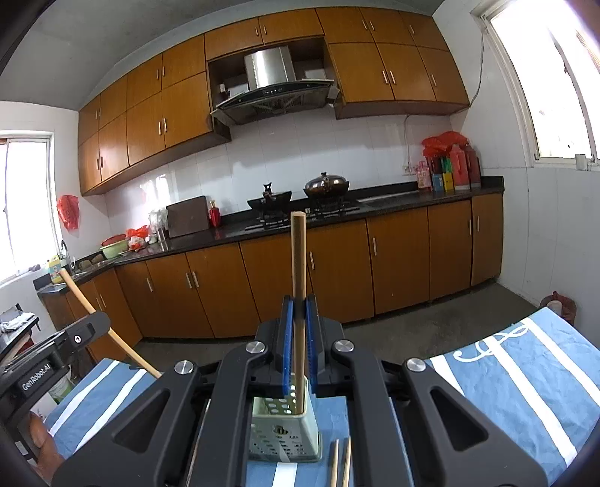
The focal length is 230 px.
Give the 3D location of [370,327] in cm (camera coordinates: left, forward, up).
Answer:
(-47.0, 143.2, -56.7)

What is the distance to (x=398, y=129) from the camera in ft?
5.584

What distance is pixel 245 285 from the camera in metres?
1.428

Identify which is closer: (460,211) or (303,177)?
(460,211)

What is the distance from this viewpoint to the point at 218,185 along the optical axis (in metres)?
1.857

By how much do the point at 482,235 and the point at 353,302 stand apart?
3.540 feet

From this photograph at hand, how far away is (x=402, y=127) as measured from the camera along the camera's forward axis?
1.697 metres

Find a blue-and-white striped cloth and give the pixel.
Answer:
[525, 374]

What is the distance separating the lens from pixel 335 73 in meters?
1.312

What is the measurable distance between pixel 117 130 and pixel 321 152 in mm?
1842

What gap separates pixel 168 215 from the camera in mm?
1860

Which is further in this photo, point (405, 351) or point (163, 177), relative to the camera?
point (163, 177)

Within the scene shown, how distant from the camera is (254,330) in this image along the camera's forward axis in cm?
150.9

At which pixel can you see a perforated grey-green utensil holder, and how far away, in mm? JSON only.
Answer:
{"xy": [285, 430], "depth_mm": 185}

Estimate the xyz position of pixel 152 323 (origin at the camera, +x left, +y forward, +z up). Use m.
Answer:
(1.217, 1.545, -0.664)

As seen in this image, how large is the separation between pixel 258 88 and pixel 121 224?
1998 mm

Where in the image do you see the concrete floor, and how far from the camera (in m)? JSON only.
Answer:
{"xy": [431, 330], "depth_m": 1.224}

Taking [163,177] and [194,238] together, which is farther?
[163,177]

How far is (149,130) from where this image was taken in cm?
138.3

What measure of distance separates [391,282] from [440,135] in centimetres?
135.7
